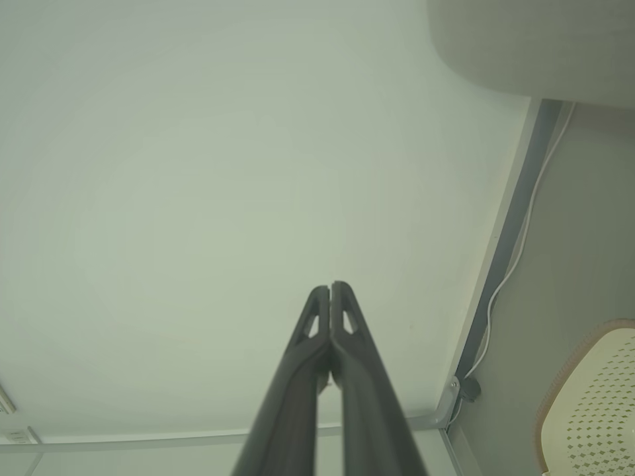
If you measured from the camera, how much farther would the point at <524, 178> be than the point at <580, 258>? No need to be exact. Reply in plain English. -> The gap is 12 cm.
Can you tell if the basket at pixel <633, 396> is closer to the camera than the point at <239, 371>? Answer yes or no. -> yes
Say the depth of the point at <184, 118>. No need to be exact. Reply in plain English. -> Around 55 cm.
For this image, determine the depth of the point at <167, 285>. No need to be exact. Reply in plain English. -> Around 69 cm.
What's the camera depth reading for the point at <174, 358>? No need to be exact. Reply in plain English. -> Approximately 79 cm.
